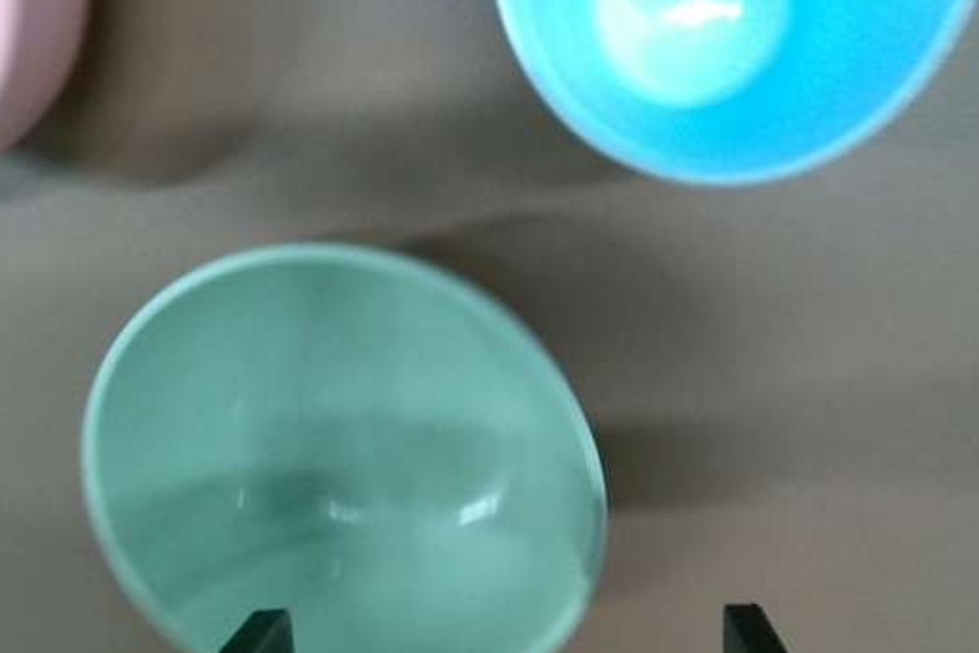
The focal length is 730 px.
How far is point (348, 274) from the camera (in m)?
0.192
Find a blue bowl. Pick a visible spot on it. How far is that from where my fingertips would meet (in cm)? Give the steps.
Where the fingertips would meet: pixel (511, 616), depth ≈ 16.4 cm
Blue bowl: pixel (719, 36), depth ≈ 18.5 cm
Forward = object depth − fingertip depth = 18.5 − 16.4 = 2.1 cm
Right of the fingertips ≈ 5.2 cm
Down from the fingertips ≈ -13.9 cm
Total distance = √(forward² + right² + down²) = √(2.1² + 5.2² + (-13.9)²) = 15.0 cm
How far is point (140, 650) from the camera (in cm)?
27.9
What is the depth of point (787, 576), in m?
0.240
